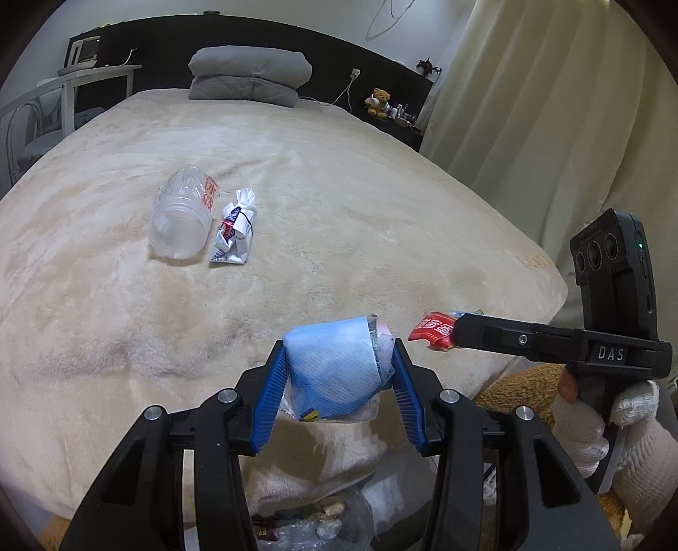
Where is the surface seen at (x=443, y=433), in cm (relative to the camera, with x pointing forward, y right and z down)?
(6.5, 3.1, 4.5)

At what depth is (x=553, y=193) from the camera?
92.3 cm

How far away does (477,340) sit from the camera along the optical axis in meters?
0.126

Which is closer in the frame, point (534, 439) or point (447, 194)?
point (534, 439)

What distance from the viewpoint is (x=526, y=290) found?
44.5 cm

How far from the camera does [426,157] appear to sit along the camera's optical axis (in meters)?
1.884

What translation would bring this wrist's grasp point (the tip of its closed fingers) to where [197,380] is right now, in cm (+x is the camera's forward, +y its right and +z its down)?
(3.3, -10.5, 3.7)

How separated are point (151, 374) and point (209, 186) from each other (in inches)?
7.38

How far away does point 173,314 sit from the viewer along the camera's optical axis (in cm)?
17.4

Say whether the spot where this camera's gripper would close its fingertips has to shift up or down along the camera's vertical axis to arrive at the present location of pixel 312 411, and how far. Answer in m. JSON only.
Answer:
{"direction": "down", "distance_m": 0.022}

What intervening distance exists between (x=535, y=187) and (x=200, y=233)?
4.829 ft

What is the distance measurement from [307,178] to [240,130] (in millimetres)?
336

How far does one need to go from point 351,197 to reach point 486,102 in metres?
1.766

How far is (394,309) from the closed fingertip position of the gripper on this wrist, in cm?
15.5

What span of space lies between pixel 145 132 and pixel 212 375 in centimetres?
65.7

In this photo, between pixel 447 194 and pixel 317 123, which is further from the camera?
pixel 317 123

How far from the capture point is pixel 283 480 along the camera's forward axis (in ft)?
0.484

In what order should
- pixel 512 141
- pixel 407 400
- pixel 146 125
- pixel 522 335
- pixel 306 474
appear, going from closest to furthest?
pixel 407 400
pixel 522 335
pixel 306 474
pixel 146 125
pixel 512 141

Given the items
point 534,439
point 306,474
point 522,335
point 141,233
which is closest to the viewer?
point 534,439

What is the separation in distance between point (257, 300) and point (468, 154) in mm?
1930

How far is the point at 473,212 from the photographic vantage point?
2.074 ft

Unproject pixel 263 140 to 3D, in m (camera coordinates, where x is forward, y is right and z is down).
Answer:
(0.535, -0.182, -0.339)

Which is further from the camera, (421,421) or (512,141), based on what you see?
(512,141)

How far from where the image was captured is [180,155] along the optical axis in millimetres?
367

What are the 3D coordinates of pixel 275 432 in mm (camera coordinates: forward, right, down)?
(163, -47, 108)

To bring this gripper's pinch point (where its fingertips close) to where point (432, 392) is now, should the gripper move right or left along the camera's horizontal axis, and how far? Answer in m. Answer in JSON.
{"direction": "right", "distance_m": 0.032}

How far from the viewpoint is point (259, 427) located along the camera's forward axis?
2.77 inches
